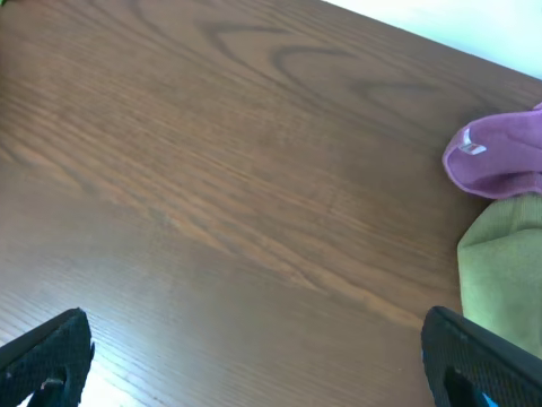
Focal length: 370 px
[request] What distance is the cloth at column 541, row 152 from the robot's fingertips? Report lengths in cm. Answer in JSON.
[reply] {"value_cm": 44.8}
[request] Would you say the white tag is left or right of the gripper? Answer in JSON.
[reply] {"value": "right"}
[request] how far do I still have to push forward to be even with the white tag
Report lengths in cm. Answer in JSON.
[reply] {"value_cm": 32.4}
